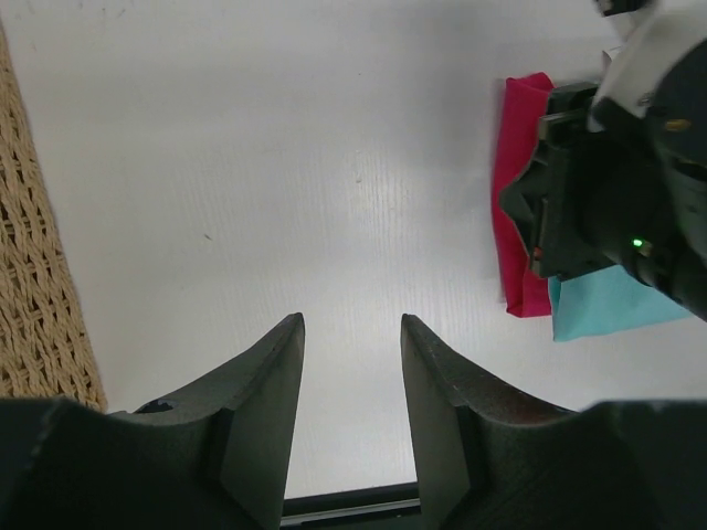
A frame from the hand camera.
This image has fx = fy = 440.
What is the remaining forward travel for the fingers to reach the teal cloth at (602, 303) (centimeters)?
9.5 cm

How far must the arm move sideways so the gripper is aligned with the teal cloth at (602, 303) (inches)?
6.9 in right

